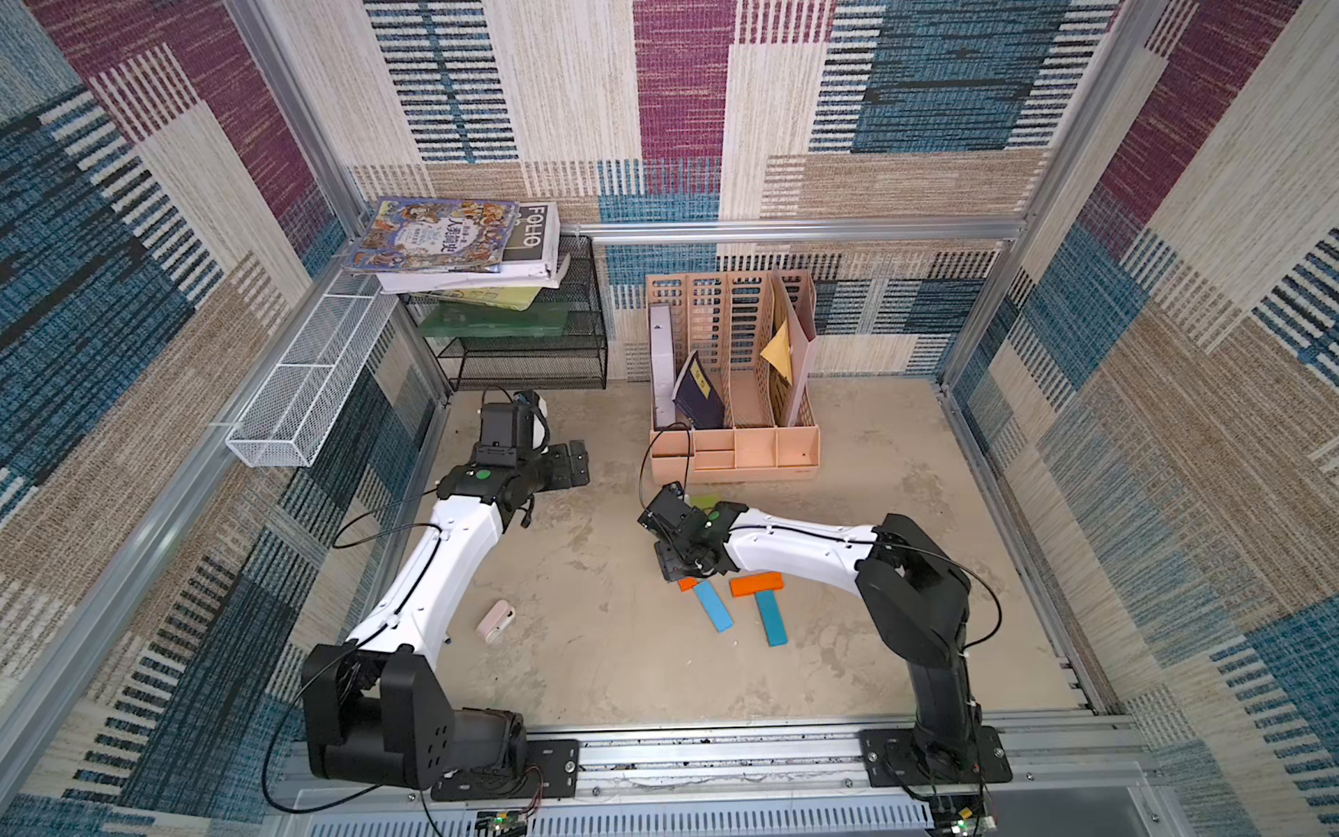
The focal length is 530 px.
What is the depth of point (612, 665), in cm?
83.8
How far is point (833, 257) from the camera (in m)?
1.038
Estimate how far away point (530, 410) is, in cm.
66.6
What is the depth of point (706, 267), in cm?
104.2
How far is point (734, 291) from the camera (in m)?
1.078
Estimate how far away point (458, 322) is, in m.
0.987
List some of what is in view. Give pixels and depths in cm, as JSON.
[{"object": "teal building block", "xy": [774, 629], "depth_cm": 87.6}, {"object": "colourful illustrated book", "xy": [418, 235], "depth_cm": 82.9}, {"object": "yellow paper envelope", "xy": [776, 351], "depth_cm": 92.5}, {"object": "white wire mesh basket", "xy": [291, 414], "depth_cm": 72.1}, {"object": "dark navy notebook", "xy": [695, 393], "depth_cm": 106.6}, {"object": "pink eraser box", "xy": [491, 628], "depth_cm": 85.5}]
